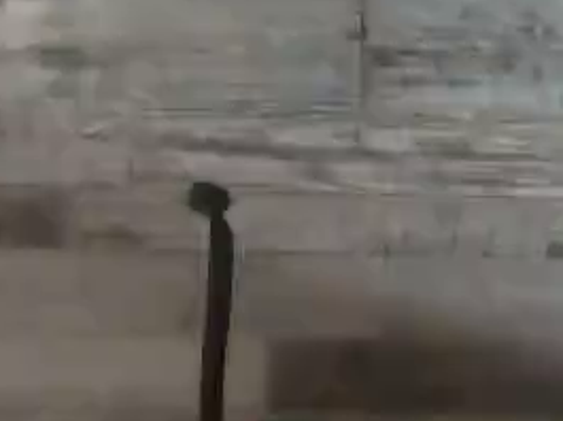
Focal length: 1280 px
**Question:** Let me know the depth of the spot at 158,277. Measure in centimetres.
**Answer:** 100.8 cm

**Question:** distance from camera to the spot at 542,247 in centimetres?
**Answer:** 96.4 cm

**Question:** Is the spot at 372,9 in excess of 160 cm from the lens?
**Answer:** No

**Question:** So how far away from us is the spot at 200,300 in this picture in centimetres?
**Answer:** 100.2 cm

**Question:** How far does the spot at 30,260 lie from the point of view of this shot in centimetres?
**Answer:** 102.2 cm

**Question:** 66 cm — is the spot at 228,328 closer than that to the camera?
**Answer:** No

